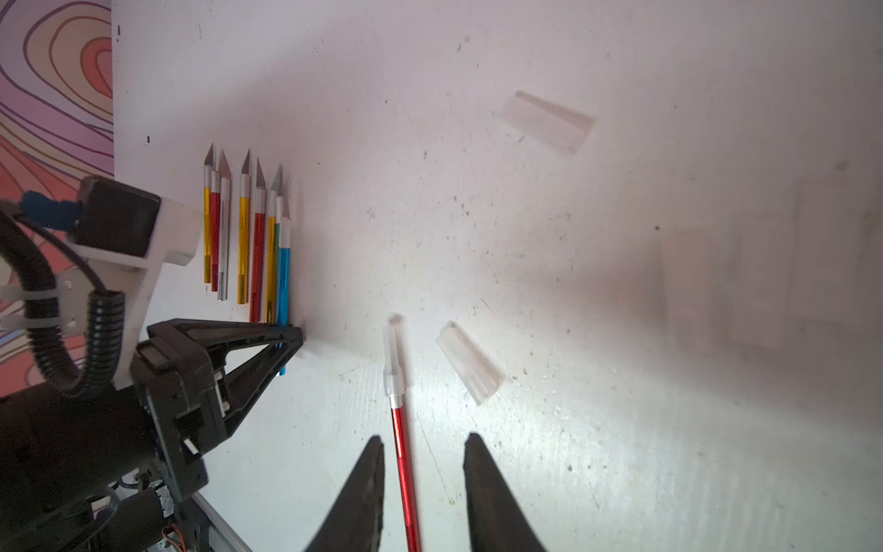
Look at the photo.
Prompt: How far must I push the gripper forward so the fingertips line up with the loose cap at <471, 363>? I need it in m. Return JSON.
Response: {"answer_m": 0.071}

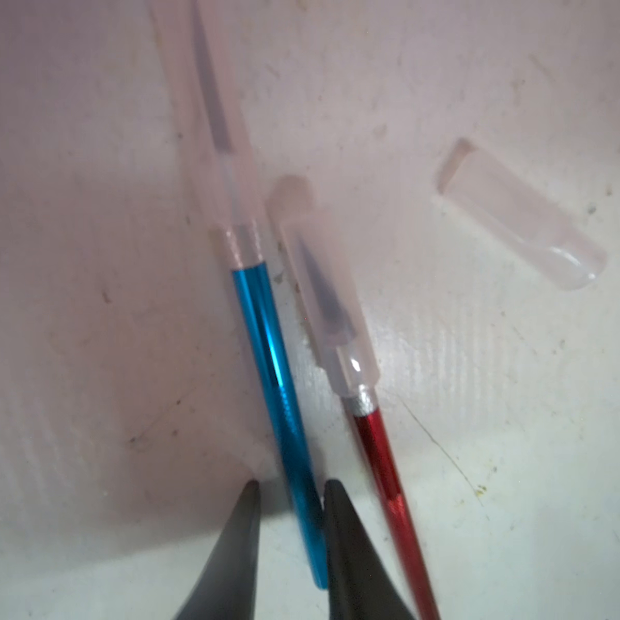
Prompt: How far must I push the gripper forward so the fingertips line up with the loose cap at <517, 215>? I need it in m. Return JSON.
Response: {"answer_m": 0.025}

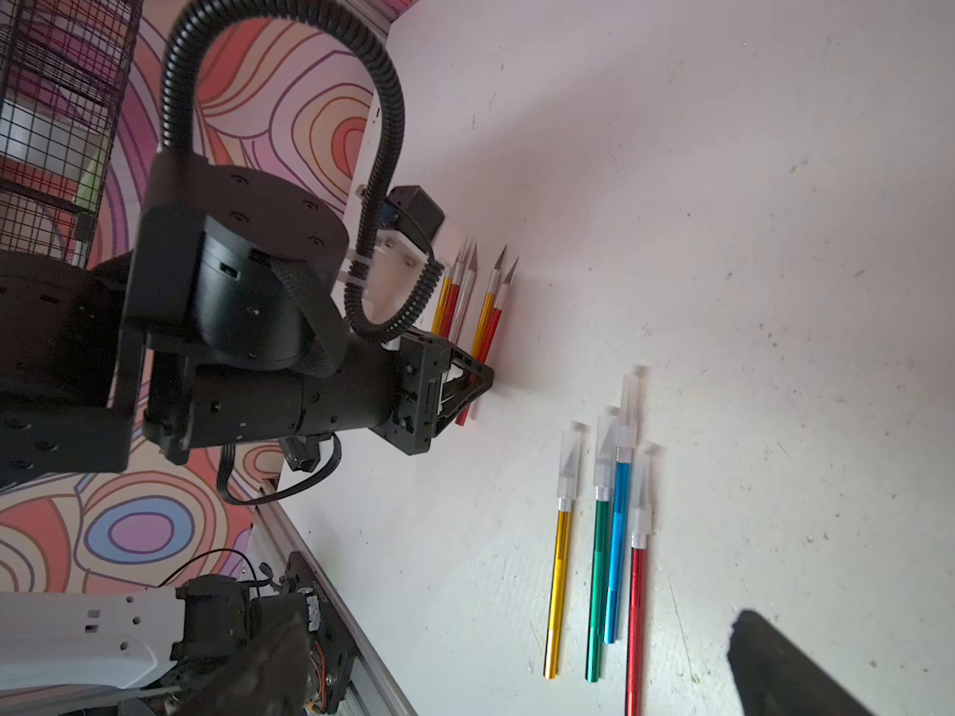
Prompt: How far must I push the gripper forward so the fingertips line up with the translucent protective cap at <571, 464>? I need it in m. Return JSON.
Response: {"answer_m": 0.173}

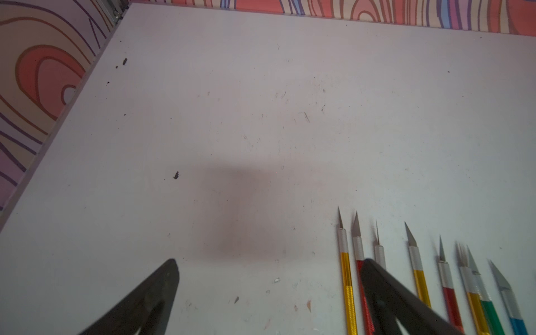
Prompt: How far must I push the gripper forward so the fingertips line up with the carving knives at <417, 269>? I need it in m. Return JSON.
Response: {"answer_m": 0.054}

